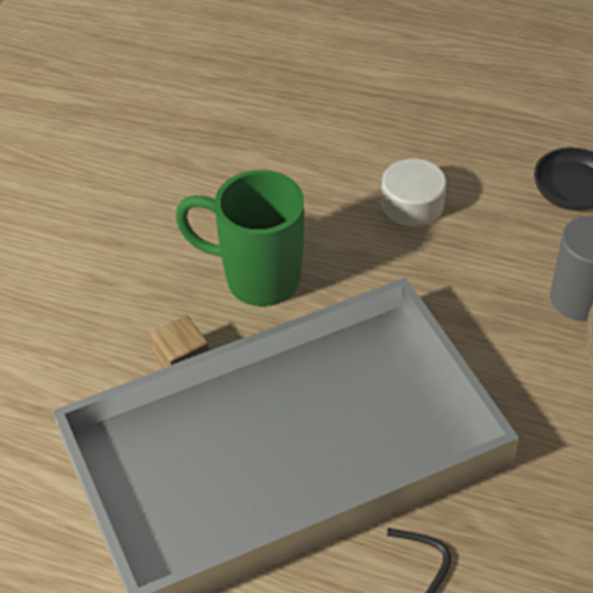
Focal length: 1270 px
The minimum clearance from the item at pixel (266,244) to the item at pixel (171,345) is 5.3cm.
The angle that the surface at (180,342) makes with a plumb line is 90°.
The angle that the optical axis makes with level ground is 50°.
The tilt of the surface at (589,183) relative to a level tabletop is 0°.
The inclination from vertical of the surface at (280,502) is 90°.
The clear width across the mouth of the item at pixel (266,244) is 6.1cm.
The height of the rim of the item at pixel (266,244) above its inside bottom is 9.1cm.
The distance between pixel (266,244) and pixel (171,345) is 10.8cm.
